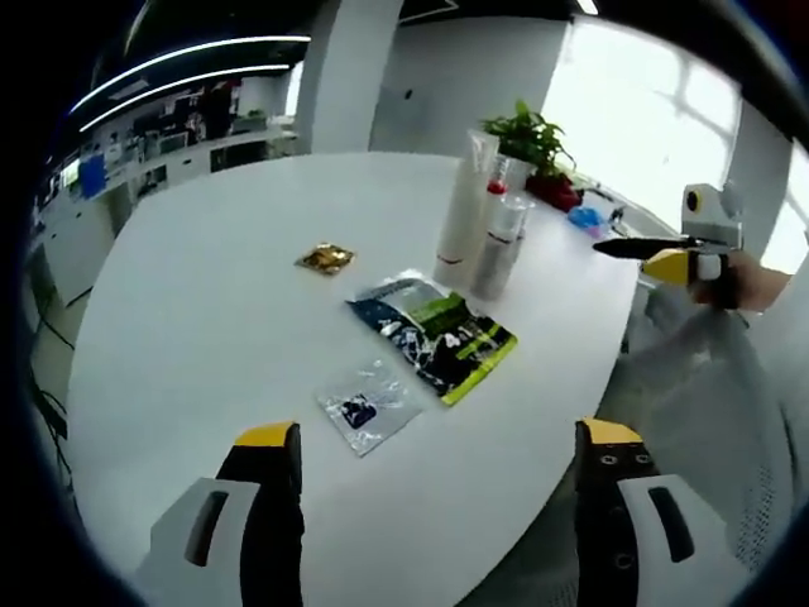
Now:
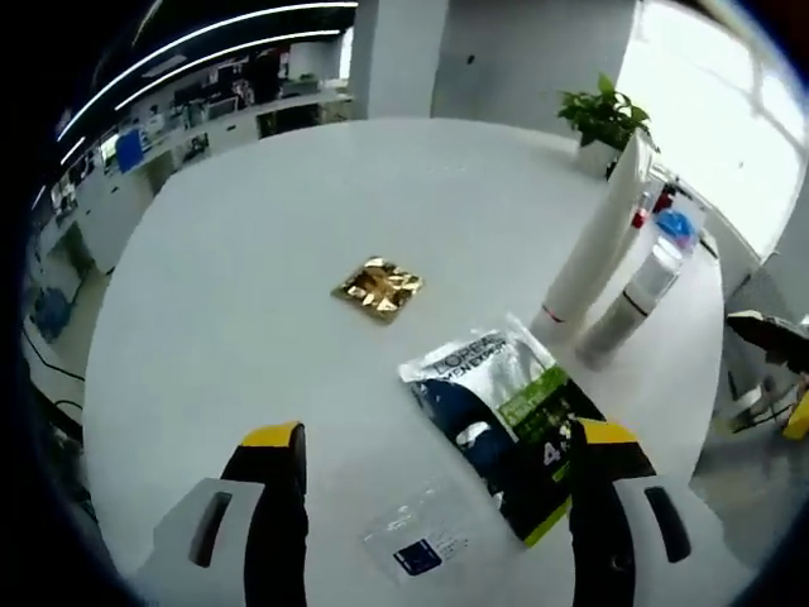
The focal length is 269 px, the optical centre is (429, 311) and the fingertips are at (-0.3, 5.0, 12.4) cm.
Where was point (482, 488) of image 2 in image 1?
[405, 362]
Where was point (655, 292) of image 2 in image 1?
[510, 226]
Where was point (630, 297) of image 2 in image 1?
[491, 233]
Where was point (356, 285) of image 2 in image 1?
[311, 258]
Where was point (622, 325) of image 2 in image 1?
[493, 253]
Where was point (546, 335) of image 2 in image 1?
[445, 279]
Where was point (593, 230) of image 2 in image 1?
[458, 195]
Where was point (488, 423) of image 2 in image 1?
[403, 322]
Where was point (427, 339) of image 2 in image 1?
[360, 282]
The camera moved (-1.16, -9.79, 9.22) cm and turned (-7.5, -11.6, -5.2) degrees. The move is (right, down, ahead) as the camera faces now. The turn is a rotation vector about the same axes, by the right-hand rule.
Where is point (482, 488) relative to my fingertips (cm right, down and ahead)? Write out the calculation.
In image 1: (405, 362)
Lens distortion: too large to triangulate
Estimated depth: about 14.1 cm
Right of the camera: about 3.3 cm
Down from the camera: about 11.2 cm
From the fingertips = (right, down, depth) - fingertips = (3.3, 11.2, 14.1) - (-0.3, 5.0, 12.4) = (3.6, 6.2, 1.7) cm
Would closing now pinch that exact spot? no
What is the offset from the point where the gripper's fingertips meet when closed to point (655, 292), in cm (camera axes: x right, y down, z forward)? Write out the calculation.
In image 1: (510, 226)
Lens distortion: noticeable, but triangulation still works here
Corrected for the turn = (510, 226) rotated by (7.5, 11.6, 5.2) degrees = (591, 187)
Disparity in y = 187 - 292 = -105 px
Pixels from centre = 187 - 311 = -124 px
Depth = (focal length * move down - pixels from centre * move ahead) / disparity = (269 * (-9.79) - (-124) * 9.22) / (-105) = (-2633.51 - (-1143.28)) / (-105) = -1490.23 / (-105) = 14.2 cm
Right of the camera: about 16.3 cm
Down from the camera: about -1.4 cm
From the fingertips = (right, down, depth) - fingertips = (16.3, -1.4, 14.2) - (-0.3, 5.0, 12.4) = (16.6, -6.4, 1.8) cm
Would closing now pinch that exact spot? no
